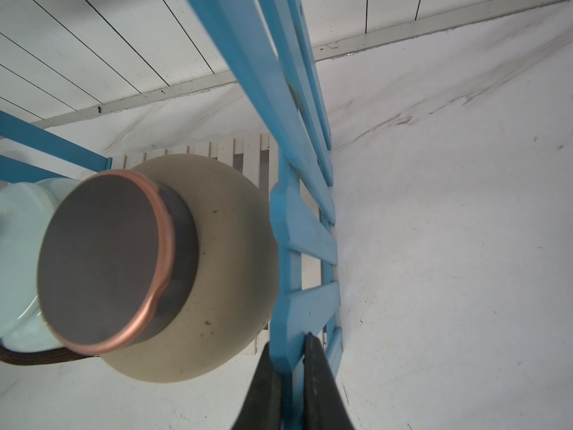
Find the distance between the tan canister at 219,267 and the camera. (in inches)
4.4 in.
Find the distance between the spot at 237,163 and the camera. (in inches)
10.8 in.
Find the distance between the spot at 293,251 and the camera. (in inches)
3.7 in.
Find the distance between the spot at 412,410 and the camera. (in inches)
7.6 in.
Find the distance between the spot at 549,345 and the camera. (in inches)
7.0 in.
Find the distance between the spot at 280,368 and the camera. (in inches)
2.9 in.
